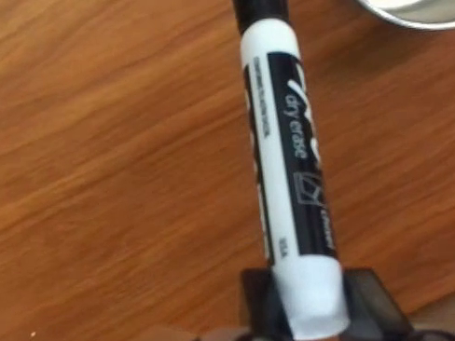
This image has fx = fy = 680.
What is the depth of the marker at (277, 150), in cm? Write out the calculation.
Physical size ≈ 1.6 cm
Endpoints: (254, 155), (317, 143)
Apparent size = √((317 - 254)² + (155 - 143)²) = 64 px
Distance = focal length · physical size / apparent size = 680 · 1.6 / 64 = 17.0 cm
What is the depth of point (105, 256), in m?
0.37
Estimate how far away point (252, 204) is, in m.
0.36
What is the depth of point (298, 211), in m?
0.17
